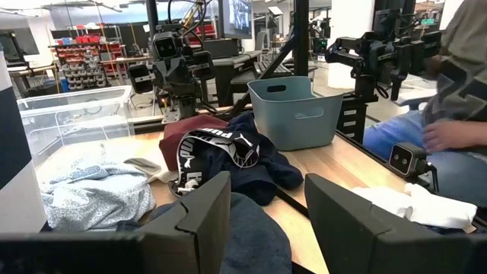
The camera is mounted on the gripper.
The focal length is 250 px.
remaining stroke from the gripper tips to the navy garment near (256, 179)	0.270 m
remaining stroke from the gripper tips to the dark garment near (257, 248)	0.155 m
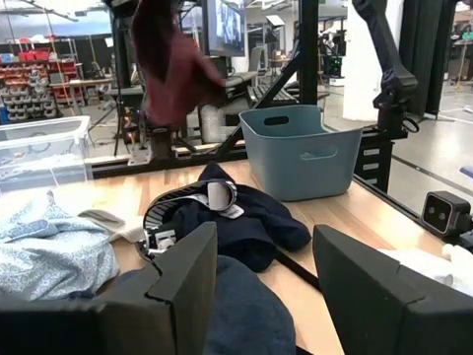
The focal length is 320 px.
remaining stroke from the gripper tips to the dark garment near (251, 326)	0.154 m
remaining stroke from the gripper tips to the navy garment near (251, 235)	0.272 m
